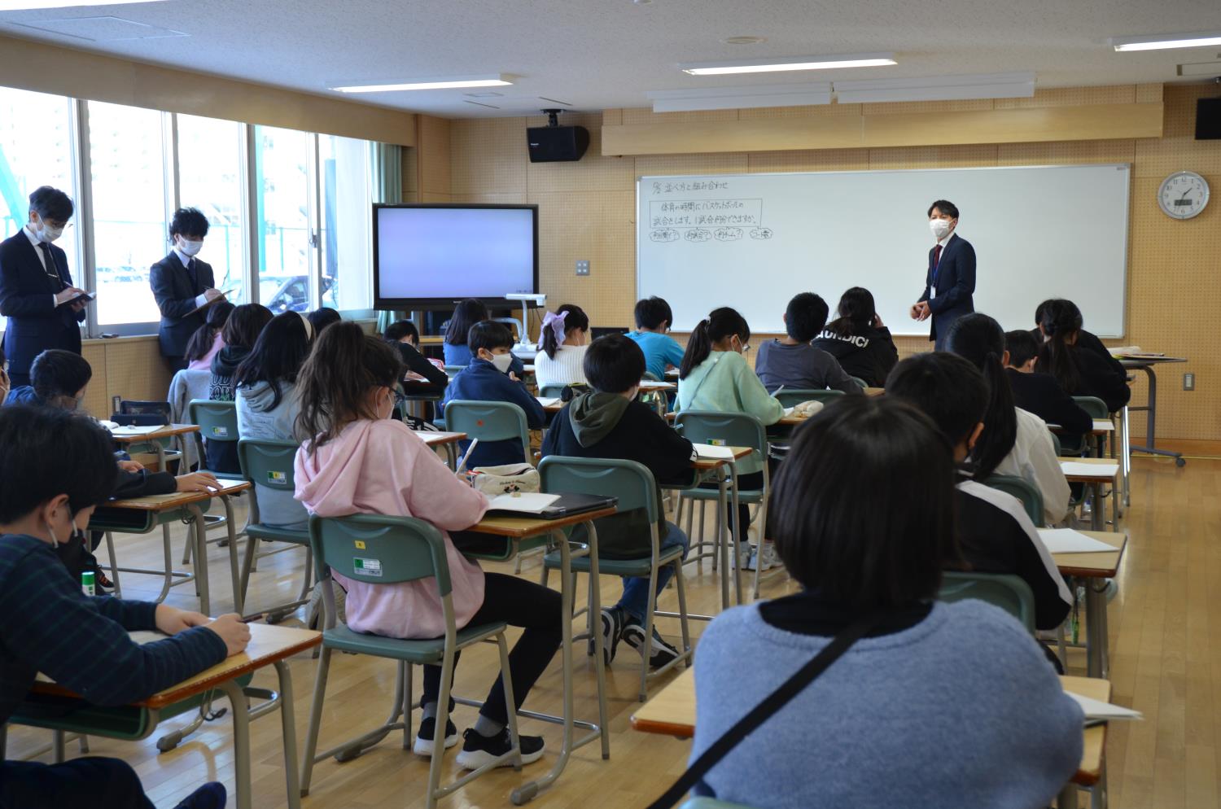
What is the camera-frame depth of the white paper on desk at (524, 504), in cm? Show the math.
Edges: (489, 499), (555, 502)
True size parallel to the image plane ≈ 17.4 cm
Apparent size = √((555 − 489)² + (502 − 499)²) = 66 px
Focal length ≈ 1140 px
Distance = focal length × true size ÷ apparent size = 1140 × 17.4 ÷ 66 = 300.5 cm
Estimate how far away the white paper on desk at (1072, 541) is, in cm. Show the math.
Edges: (1046, 548), (1117, 548)
True size parallel to the image plane ≈ 16.7 cm
Apparent size = 1117 − 1046 = 71 px
Distance = focal length × true size ÷ apparent size = 1140 × 16.7 ÷ 71 = 268.1 cm
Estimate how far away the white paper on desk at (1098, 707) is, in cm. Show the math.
Edges: (1065, 693), (1142, 715)
True size parallel to the image plane ≈ 10.8 cm
Apparent size = √((1142 − 1065)² + (715 − 693)²) = 80 px
Distance = focal length × true size ÷ apparent size = 1140 × 10.8 ÷ 80 = 153.9 cm
